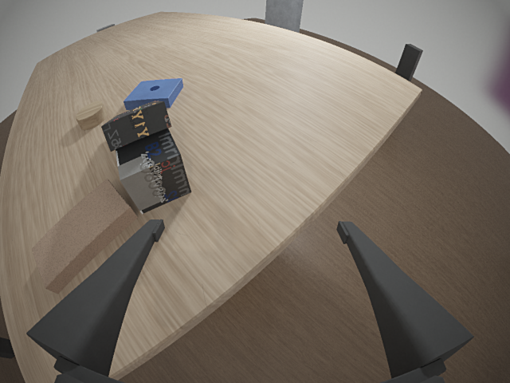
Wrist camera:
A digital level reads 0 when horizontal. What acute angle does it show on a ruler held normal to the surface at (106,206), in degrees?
90°.
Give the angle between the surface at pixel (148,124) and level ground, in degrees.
64°.
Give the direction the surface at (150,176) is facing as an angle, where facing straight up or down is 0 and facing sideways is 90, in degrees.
90°.
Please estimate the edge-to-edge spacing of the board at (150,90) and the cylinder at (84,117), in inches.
1.5 inches.
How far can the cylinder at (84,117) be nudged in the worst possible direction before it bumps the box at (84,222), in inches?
6.2 inches.
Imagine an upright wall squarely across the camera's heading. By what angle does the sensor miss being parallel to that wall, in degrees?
54°.
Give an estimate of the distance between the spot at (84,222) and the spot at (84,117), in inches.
8.0 inches.
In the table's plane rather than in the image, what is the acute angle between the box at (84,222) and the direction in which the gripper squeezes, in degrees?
51°.
